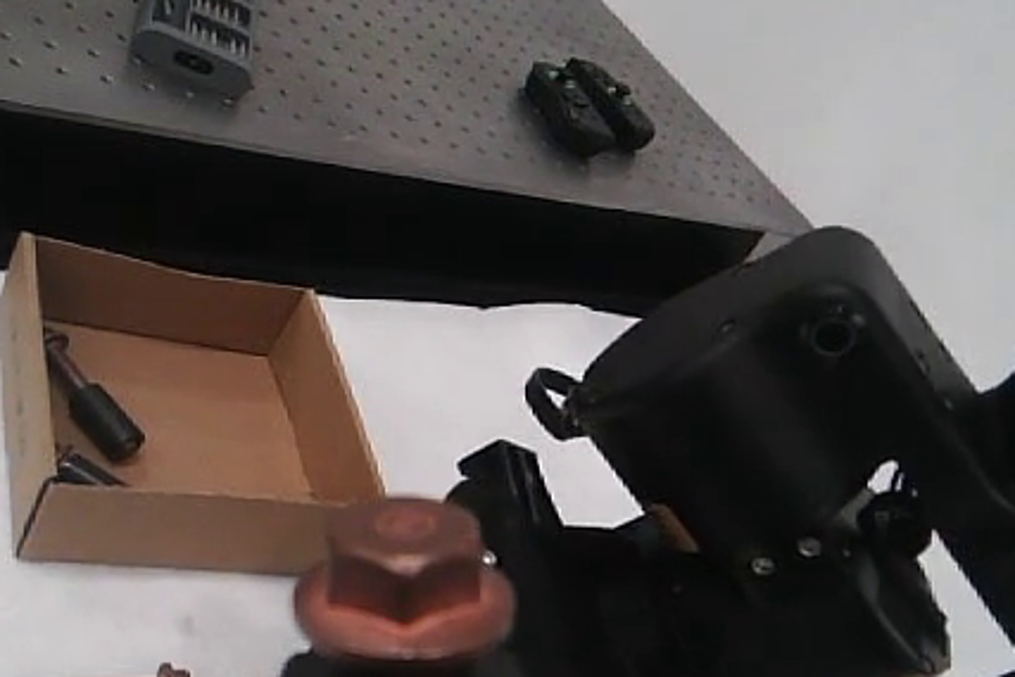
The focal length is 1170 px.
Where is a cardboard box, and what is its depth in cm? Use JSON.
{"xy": [174, 526], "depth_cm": 47.1}
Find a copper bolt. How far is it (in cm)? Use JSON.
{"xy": [402, 585], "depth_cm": 10.0}
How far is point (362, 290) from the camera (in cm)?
74.2
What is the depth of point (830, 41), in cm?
98.7
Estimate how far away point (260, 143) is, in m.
0.670
